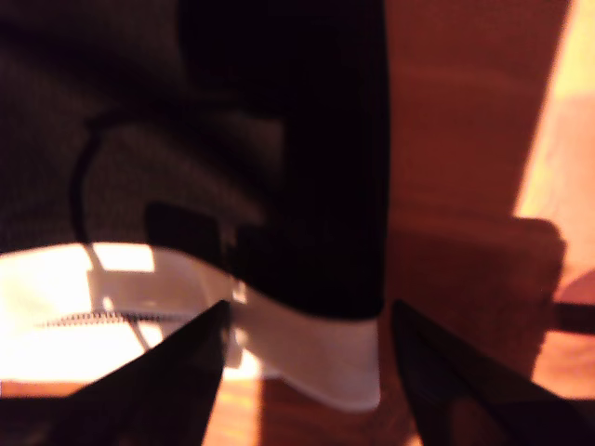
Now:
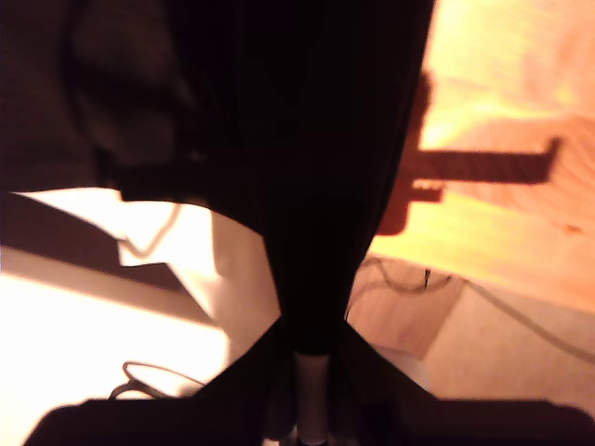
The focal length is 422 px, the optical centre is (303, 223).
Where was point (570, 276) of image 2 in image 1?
out of view
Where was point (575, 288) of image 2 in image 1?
out of view
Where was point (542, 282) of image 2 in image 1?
out of view
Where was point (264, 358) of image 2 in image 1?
on the gripper
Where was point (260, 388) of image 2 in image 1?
on the gripper
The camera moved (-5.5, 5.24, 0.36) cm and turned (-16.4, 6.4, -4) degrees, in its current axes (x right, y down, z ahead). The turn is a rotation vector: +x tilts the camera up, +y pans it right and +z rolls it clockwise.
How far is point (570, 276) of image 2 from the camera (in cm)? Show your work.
Same point in image 1: out of view, so can't triangulate
Depth: about 19.4 cm
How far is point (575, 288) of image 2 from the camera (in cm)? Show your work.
Same point in image 1: out of view, so can't triangulate
Depth: about 19.8 cm
